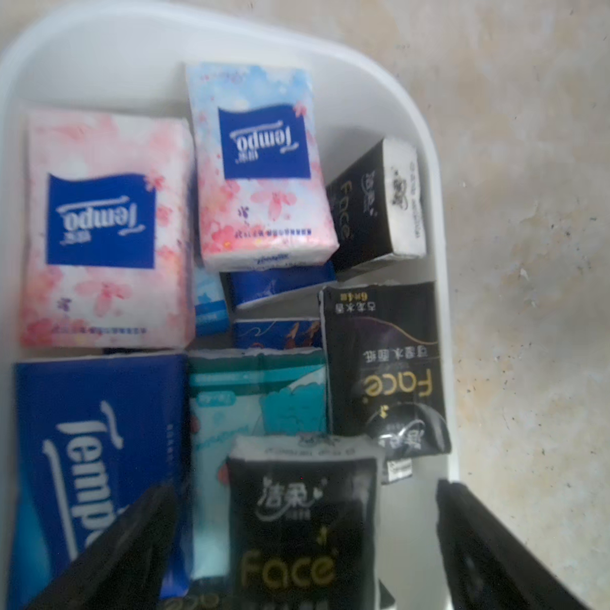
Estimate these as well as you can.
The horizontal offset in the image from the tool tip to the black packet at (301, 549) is 0.3 cm to the left.
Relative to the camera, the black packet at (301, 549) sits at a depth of 8.6 cm.
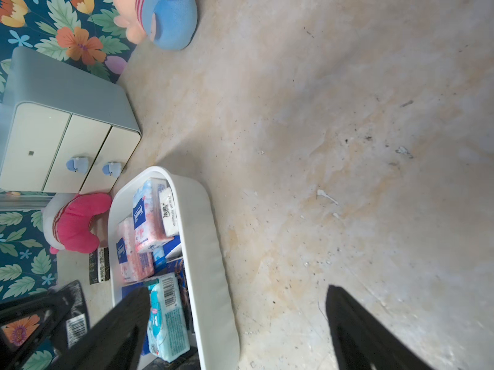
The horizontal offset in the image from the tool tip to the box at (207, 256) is 2.5 cm to the left.
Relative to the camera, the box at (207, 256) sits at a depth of 23.6 cm.
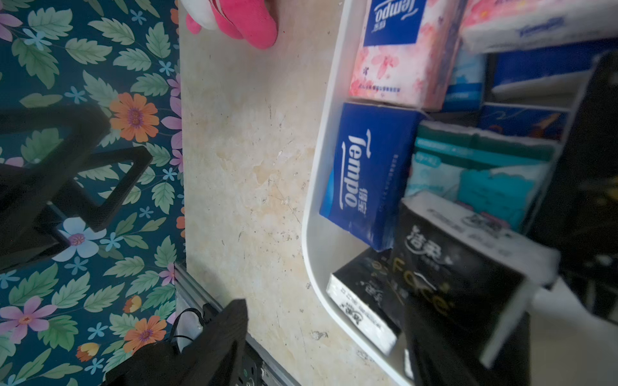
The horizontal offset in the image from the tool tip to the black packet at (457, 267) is 4.7 cm to the right.
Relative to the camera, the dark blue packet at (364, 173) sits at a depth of 12.2 cm.
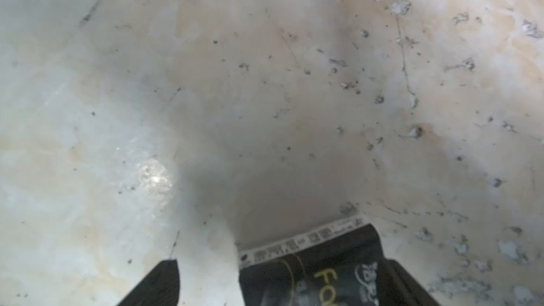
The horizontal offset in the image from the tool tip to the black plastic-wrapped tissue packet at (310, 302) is 1.7 cm to the right.
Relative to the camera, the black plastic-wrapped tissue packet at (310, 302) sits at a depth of 10.7 cm.
